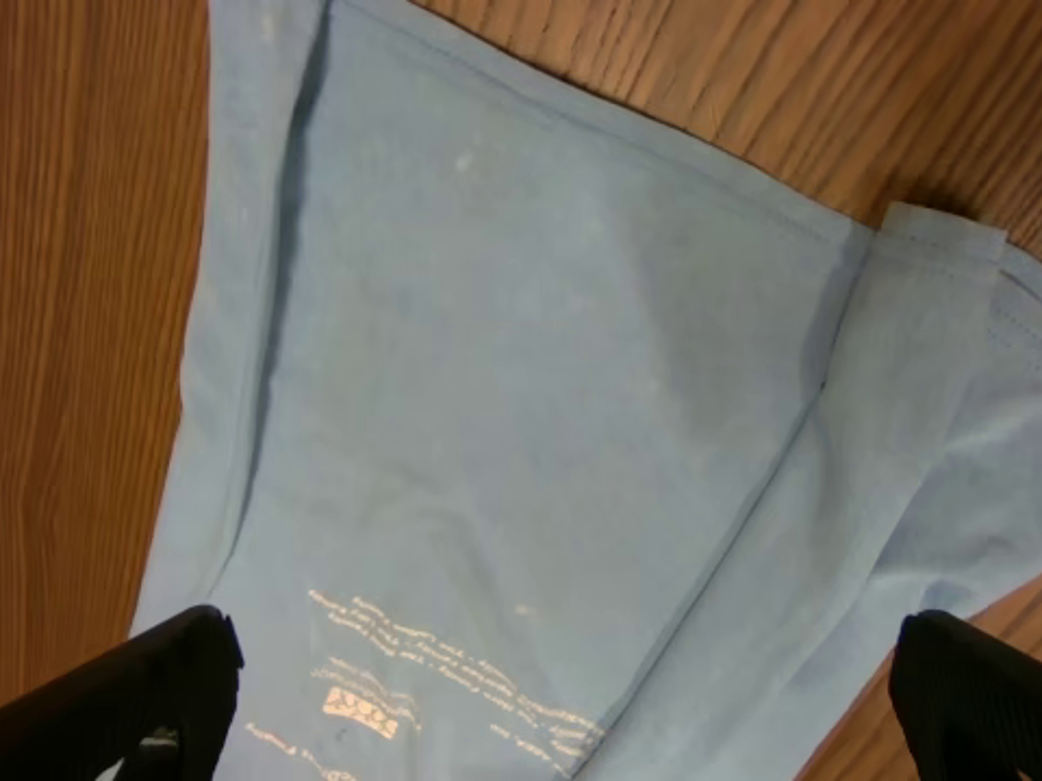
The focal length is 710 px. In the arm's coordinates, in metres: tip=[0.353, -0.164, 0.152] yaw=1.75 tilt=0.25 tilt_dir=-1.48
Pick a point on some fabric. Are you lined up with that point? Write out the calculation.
Fabric: at (630, 424)
Where the gripper would land: (686, 311)
Offset right in the picture ≈ -0.017 m
Offset up in the picture ≈ -0.044 m
Picture right, in the arm's axes = (cos(yaw), sin(yaw)) = (cos(1.75), sin(1.75)) = (-0.178, 0.984)
Picture up, in the arm's axes = (-sin(yaw), cos(yaw)) = (-0.984, -0.178)
Move = offset right × picture right + offset up × picture up = -0.017 × (-0.178, 0.984) + (-0.044) × (-0.984, -0.178) = (0.046, -0.009) m
Goal = tip + move = (0.353, -0.164) + (0.046, -0.009) = (0.399, -0.173) m
Distance to move = √(0.046² + (-0.009)²) = 0.047 m
Lined up (within 0.02 m)? 0.047 ≥ 0.02, so no
